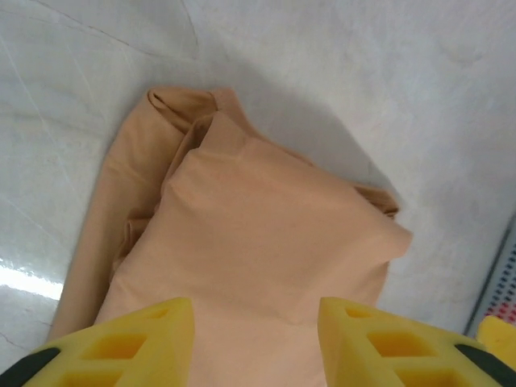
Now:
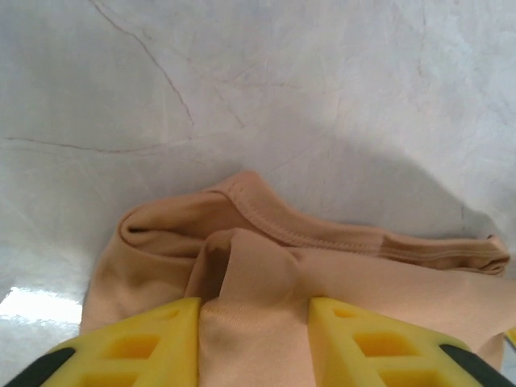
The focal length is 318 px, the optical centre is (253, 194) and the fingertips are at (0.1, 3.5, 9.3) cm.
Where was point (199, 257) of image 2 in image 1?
[188, 133]
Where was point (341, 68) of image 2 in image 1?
[294, 40]
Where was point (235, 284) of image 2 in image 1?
[212, 140]
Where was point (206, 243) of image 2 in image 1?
[195, 123]
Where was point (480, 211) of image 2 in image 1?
[382, 173]
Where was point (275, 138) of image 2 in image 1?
[247, 74]
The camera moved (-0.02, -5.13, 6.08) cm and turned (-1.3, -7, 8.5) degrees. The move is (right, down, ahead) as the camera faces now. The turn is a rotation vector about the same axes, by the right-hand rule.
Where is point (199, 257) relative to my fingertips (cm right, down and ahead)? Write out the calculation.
Match in image 1: (188, 133)
Lens distortion: small
Corrected for the turn = (188, 133) rotated by (1.3, 7, -8.5) degrees = (219, 134)
Parallax in y = 134 - 257 = -123 px
Pixels from centre = 134 - 194 = -60 px
Depth = (focal length * move down - pixels from centre * move ahead) / parallax = (318 * (-5.13) - (-60) * 6.08) / (-123) = (-1631.34 - (-364.8)) / (-123) = -1266.54 / (-123) = 10.3 cm
Right of the camera = (x - centre x) * depth / focal length = (199 - 253) * 10.3 / 318 = -1.7 cm
Down from the camera = (y - centre y) * depth / focal length = (257 - 194) * 10.3 / 318 = 2.0 cm
From the fingertips = (right, down, depth) - fingertips = (-1.7, 2.0, 10.3) - (0.1, 3.5, 9.3) = (-1.8, -1.5, 1.0) cm
Between the fingers? maybe
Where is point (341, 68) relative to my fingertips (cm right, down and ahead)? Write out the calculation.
Match in image 1: (294, 40)
Lens distortion: small
Corrected for the turn = (294, 40) rotated by (1.3, 7, -8.5) degrees = (310, 20)
Parallax in y = 20 - 68 = -48 px
Pixels from centre = 20 - 194 = -174 px
Depth = (focal length * move down - pixels from centre * move ahead) / parallax = (318 * (-5.13) - (-174) * 6.08) / (-48) = (-1631.34 - (-1057.92)) / (-48) = -573.42 / (-48) = 11.9 cm
Right of the camera = (x - centre x) * depth / focal length = (341 - 253) * 11.9 / 318 = 3.3 cm
Down from the camera = (y - centre y) * depth / focal length = (68 - 194) * 11.9 / 318 = -4.7 cm
From the fingertips = (right, down, depth) - fingertips = (3.3, -4.7, 11.9) - (0.1, 3.5, 9.3) = (3.2, -8.2, 2.6) cm
Between the fingers? no
